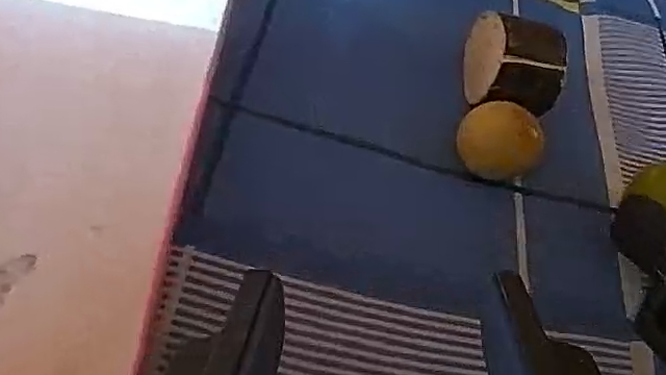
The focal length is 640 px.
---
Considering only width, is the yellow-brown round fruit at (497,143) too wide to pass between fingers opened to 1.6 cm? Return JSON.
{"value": true}

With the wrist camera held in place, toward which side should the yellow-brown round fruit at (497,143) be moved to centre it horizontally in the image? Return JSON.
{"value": "left"}

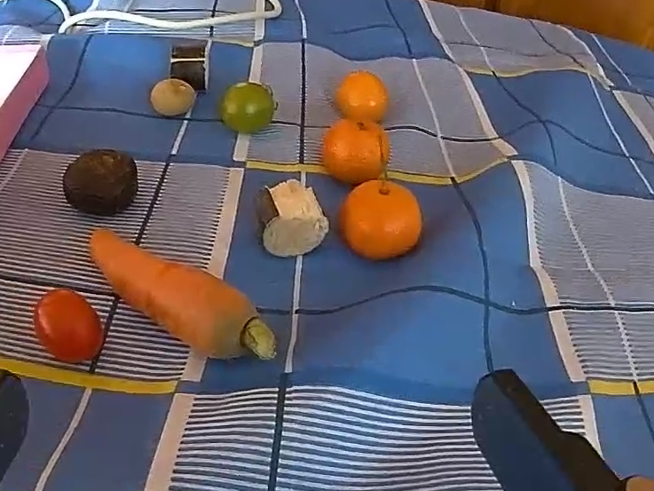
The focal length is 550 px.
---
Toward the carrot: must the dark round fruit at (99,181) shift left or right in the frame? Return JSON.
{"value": "right"}

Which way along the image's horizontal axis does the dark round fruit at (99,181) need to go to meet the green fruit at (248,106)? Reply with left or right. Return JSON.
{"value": "right"}

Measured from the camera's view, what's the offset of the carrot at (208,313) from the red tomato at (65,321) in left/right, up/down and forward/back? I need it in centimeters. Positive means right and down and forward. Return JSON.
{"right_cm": 5.5, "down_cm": -0.4, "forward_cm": 0.5}

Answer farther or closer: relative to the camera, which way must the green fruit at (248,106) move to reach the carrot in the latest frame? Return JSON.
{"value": "closer"}

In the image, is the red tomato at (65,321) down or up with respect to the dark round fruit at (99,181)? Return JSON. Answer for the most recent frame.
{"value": "down"}

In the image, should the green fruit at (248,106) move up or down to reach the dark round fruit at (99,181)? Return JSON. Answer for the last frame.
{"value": "down"}

